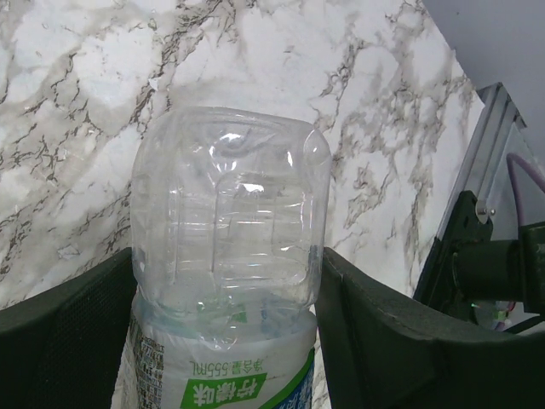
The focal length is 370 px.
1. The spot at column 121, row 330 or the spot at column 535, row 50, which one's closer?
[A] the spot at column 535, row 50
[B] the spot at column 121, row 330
[B]
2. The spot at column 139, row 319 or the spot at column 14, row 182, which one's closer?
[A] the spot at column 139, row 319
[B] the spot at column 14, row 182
[A]
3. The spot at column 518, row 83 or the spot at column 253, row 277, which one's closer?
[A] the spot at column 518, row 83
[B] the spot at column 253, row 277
[B]
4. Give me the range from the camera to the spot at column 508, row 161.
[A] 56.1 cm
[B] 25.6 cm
[A]
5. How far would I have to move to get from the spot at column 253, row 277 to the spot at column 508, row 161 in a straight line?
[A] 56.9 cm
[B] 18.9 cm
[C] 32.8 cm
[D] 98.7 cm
[A]
